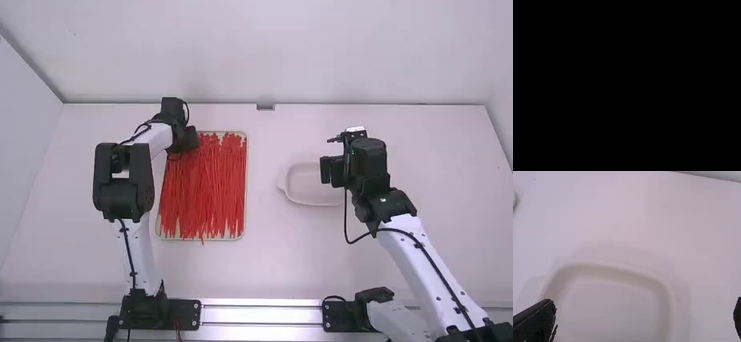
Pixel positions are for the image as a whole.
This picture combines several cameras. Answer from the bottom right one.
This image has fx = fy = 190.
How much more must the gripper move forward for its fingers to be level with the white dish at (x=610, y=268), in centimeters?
17.6 centimeters
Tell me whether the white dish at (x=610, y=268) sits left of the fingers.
Yes
